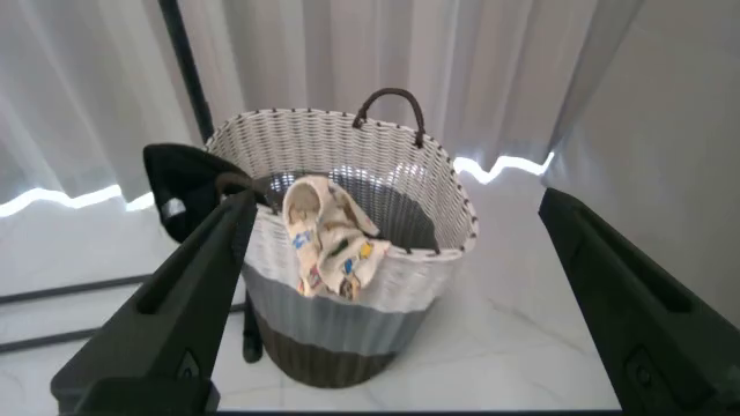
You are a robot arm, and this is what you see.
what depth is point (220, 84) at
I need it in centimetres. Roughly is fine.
In this image, the depth of point (220, 84) is roughly 111 cm.

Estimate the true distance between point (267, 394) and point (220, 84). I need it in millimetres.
Measured point to point, point (267, 394) and point (220, 84) are 860 mm apart.

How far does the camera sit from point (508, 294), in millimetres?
Along the camera's viewing axis, point (508, 294) is 984 mm out.

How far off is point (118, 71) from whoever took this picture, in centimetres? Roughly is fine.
The distance from the camera to point (118, 71) is 102 cm.

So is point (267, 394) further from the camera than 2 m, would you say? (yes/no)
No

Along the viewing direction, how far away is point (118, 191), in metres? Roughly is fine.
The camera is separated from point (118, 191) by 1.21 m.

